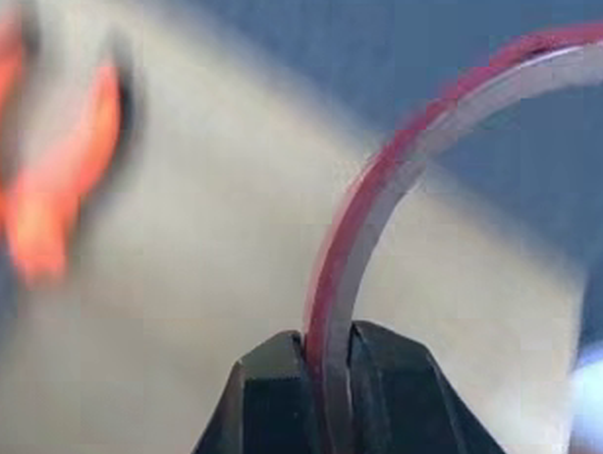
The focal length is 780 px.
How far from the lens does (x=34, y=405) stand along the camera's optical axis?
239 millimetres

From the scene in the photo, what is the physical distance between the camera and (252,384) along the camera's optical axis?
0.266ft

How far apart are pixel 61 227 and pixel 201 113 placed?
0.086 m

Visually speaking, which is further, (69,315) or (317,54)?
(317,54)

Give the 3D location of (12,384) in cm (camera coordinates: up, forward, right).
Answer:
(-5.0, 23.7, -9.2)

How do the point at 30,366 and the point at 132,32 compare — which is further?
the point at 132,32

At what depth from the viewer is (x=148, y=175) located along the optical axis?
0.984 feet

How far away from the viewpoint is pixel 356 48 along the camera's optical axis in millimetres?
314

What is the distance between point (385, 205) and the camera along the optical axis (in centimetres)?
10.0

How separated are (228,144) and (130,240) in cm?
6.9

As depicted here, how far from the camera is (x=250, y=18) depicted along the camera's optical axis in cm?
31.3

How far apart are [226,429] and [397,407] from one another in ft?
0.057

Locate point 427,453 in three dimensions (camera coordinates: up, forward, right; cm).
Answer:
(-2.1, 7.0, 1.1)

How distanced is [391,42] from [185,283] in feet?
0.403

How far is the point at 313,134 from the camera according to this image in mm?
350

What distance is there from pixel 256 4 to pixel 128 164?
0.261 ft

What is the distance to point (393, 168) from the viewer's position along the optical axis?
0.100 m

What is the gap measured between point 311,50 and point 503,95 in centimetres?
22.7

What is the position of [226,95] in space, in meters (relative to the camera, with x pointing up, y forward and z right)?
(0.056, 0.336, -0.032)

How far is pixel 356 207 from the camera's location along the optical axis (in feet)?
0.332

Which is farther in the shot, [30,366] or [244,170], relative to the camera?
[244,170]
